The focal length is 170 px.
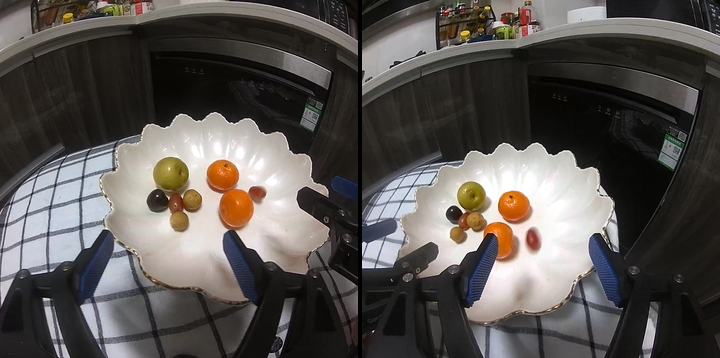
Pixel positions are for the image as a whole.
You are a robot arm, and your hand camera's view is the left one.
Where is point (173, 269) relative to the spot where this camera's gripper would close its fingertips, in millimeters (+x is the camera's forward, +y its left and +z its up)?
(15, -4, -44)

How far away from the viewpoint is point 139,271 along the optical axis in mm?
169

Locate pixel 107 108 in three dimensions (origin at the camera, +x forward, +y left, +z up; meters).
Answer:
(0.553, 0.261, 0.267)

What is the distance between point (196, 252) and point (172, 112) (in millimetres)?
578

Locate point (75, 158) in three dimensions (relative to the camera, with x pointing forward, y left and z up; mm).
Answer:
(315, 222, 48)

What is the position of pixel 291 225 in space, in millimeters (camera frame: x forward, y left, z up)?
(183, -151, -59)

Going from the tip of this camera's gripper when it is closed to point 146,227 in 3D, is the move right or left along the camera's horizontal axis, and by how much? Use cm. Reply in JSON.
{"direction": "left", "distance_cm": 2.9}

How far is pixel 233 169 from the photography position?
9.05 inches

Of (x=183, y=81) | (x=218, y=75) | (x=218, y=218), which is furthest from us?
(x=183, y=81)

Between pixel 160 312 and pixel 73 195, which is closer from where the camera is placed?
pixel 160 312

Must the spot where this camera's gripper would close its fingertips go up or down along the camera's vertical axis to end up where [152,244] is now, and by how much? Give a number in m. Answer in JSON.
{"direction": "down", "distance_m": 0.029}

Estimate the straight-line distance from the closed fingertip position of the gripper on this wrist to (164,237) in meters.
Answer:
0.068

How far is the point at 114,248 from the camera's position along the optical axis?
189 millimetres

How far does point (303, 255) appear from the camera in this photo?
122 mm

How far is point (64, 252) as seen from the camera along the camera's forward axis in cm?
17.4

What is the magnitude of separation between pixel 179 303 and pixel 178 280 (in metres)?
0.056

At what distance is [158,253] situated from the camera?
161mm

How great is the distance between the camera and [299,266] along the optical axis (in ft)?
0.367

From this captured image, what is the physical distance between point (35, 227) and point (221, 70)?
57.1cm

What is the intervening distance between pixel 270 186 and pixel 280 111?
10.20 inches

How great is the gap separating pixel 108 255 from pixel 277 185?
25.2cm

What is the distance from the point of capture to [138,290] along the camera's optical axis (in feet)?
0.501

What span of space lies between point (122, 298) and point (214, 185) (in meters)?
0.187

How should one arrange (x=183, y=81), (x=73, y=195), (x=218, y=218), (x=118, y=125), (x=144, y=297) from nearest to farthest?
(x=144, y=297) < (x=218, y=218) < (x=73, y=195) < (x=183, y=81) < (x=118, y=125)

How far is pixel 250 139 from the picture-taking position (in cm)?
27.3
